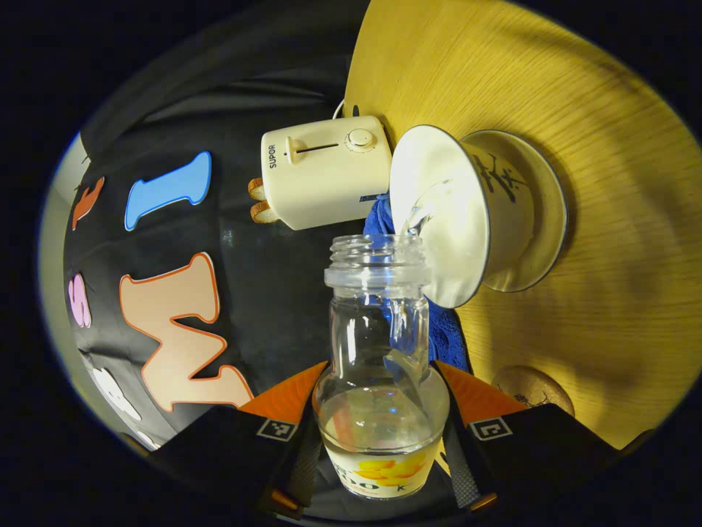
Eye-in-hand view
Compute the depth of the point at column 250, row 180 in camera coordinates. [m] 0.492 m
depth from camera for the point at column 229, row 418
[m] 0.062 m
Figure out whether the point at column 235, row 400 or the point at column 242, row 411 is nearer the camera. the point at column 242, row 411
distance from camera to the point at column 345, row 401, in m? 0.080 m
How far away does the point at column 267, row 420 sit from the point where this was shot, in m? 0.066 m
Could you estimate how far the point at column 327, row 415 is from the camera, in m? 0.078 m
